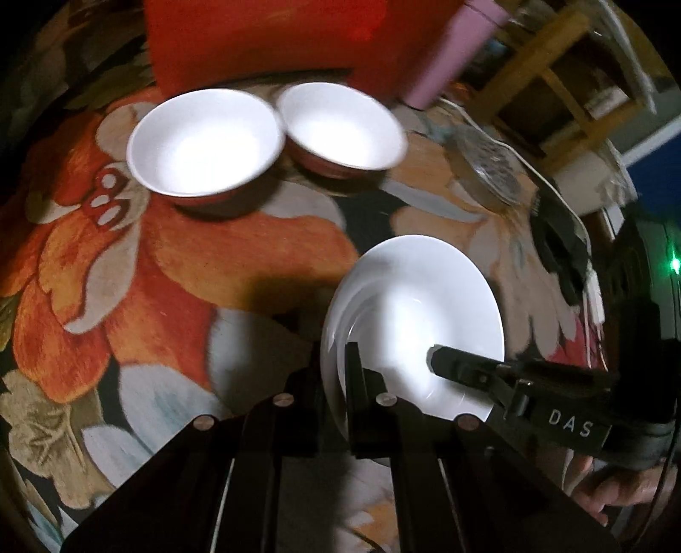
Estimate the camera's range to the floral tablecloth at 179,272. 0.15 m.
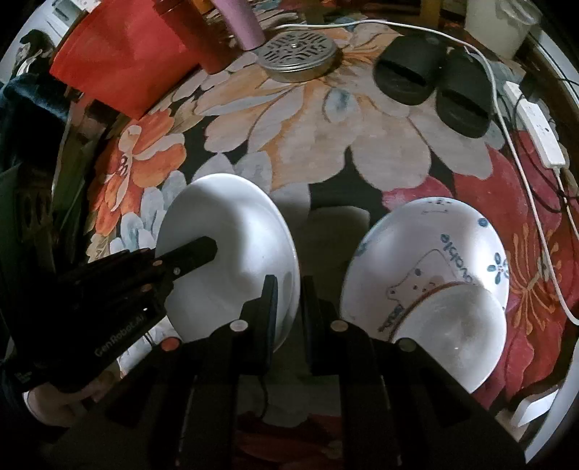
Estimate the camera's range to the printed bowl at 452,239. 0.18 m.
